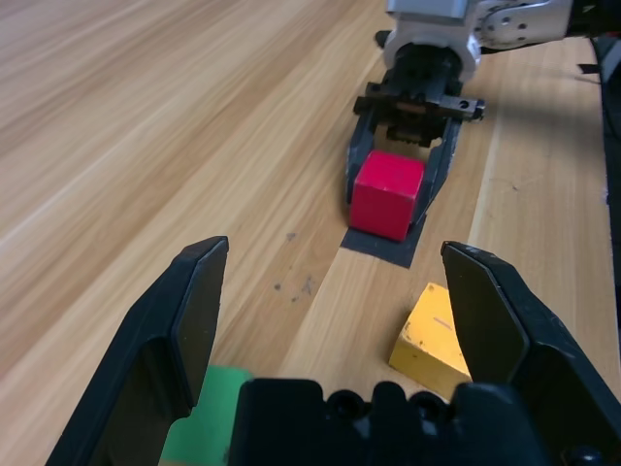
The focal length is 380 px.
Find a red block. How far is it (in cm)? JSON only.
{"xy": [386, 193], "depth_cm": 24.1}
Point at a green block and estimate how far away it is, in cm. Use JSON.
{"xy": [200, 427], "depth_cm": 15.4}
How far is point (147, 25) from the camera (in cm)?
52.7
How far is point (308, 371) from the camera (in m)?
0.209
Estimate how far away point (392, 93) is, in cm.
26.0
